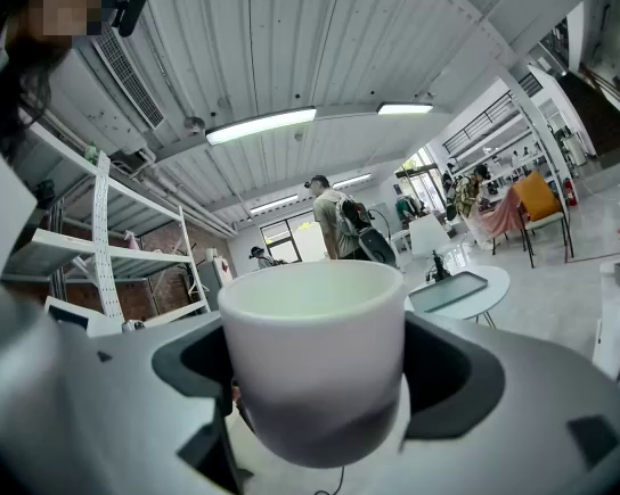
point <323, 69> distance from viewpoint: 4.3 ft
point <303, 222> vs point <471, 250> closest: point <471, 250>
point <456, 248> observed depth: 9.4 ft
